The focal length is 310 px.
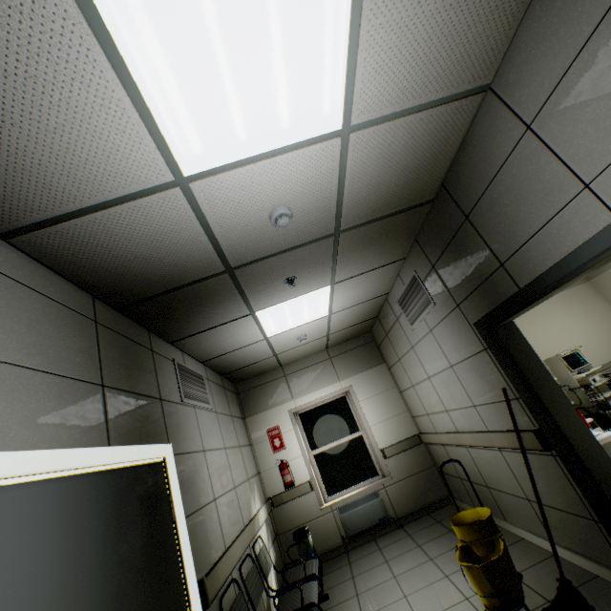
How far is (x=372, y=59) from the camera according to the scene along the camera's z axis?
1.51 m

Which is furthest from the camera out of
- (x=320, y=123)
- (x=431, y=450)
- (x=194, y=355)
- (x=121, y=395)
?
(x=431, y=450)

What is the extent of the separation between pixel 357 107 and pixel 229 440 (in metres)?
4.31

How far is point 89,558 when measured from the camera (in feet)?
4.75

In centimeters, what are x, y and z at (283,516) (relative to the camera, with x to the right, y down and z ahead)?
(-39, 366, 529)

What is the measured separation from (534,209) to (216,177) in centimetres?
199

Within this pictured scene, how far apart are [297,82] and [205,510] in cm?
342

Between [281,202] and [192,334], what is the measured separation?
6.72 ft

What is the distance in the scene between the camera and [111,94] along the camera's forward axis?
1.25 meters

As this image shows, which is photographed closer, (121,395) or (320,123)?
(320,123)

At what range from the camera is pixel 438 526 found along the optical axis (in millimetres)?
4582

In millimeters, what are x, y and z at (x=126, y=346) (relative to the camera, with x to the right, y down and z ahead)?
(-1479, 335, 2523)

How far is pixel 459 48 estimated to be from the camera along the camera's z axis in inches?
64.0

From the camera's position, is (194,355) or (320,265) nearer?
(320,265)

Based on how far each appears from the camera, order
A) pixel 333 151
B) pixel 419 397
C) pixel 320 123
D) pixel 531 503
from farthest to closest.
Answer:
pixel 419 397
pixel 531 503
pixel 333 151
pixel 320 123

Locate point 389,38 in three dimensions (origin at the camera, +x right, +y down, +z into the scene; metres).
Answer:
(0.40, -1.27, 1.45)

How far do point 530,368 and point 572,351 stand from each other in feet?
14.0

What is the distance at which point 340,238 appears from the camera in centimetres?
283

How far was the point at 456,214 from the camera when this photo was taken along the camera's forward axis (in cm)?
265

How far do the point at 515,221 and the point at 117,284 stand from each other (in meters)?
2.88

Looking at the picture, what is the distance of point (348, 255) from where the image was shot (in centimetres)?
318

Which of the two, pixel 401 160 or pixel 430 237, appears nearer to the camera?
pixel 401 160

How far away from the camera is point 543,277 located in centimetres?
202
